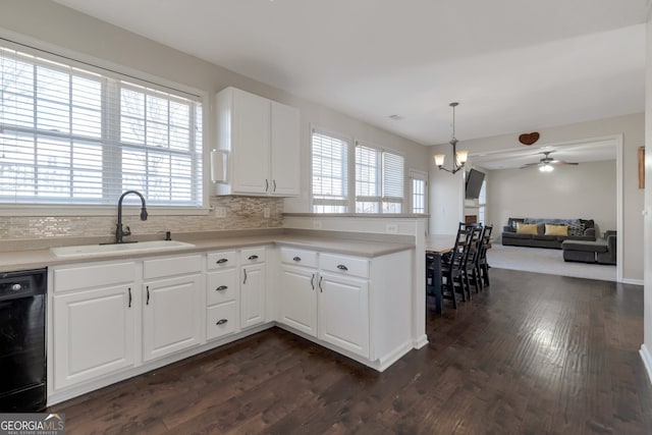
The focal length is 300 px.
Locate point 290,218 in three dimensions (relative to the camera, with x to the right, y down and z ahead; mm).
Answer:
(-430, 12, 3719)

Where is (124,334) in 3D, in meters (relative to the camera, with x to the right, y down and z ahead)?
(-1.35, 0.79, 2.04)

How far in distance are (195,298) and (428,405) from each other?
1804 mm

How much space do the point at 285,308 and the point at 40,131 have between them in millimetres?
2345

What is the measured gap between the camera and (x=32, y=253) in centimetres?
200

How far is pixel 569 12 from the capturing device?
2371mm

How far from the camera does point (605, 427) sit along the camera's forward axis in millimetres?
1649

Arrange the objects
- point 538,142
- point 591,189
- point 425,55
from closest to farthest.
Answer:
1. point 425,55
2. point 538,142
3. point 591,189

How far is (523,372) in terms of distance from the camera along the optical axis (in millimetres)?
2215

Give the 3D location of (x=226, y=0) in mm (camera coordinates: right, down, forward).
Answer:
(-739, -1615, 2262)

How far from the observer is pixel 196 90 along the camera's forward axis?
3.02m

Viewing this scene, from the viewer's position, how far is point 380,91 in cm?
394

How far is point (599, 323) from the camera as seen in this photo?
3.17m

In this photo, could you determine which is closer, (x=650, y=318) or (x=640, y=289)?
(x=650, y=318)

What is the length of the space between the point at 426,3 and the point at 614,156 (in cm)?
922

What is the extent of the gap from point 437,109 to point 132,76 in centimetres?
393

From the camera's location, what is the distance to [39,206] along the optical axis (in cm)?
217

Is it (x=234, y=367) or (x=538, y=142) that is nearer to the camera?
(x=234, y=367)

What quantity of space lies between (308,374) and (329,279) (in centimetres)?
70

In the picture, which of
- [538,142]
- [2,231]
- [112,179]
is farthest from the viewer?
[538,142]

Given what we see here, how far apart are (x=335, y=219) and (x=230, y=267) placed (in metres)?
1.13

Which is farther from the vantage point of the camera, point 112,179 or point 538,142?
point 538,142

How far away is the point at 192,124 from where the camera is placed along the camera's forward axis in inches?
119
